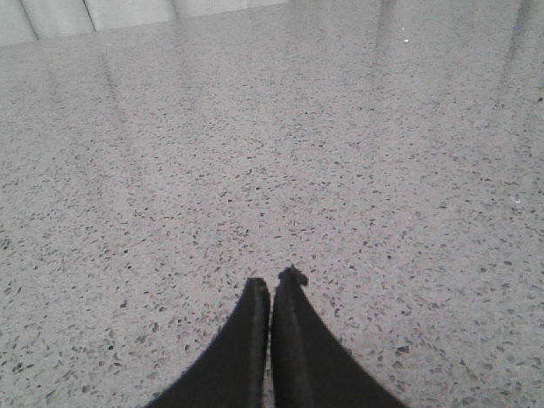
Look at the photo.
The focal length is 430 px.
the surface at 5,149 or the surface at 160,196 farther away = surface at 5,149
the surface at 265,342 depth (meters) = 0.084
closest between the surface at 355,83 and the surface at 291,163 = surface at 291,163
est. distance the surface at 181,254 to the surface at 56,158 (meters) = 0.146
